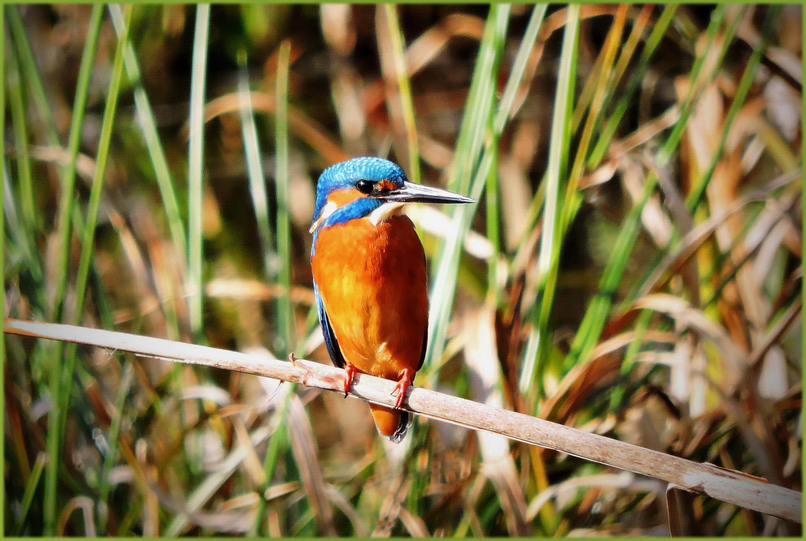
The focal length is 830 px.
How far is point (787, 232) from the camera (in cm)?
43.6
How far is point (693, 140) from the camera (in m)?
0.48
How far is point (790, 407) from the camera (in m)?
0.41
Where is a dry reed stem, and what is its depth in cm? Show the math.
Location: (455, 415)
Endpoints: (10, 318), (799, 499)
Size in the image = √((799 - 10)² + (499 - 318)²) = 809 px
Physical size ≈ 31.5 cm
Depth = focal length · physical size / size in the image = 830 · 31.5 / 809 = 32.3 cm
